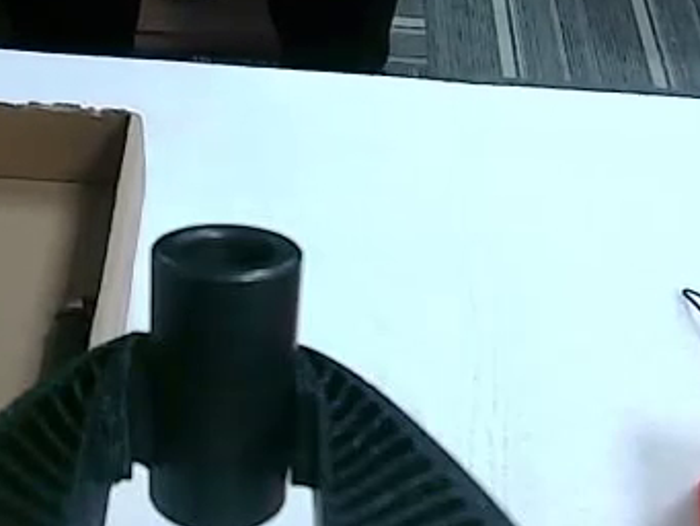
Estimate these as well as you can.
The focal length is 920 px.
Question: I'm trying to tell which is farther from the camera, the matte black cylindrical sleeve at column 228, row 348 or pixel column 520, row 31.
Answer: Farther: pixel column 520, row 31

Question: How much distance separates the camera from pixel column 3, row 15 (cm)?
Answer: The camera is 134.4 cm from pixel column 3, row 15.

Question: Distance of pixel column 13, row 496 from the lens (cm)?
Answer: Its depth is about 10.2 cm.

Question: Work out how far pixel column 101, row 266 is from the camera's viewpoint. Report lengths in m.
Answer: Approximately 0.388 m.

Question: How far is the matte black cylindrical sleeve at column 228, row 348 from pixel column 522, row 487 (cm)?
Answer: About 25.3 cm.

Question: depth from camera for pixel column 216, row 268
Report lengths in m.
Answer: It's roughly 0.132 m from the lens.

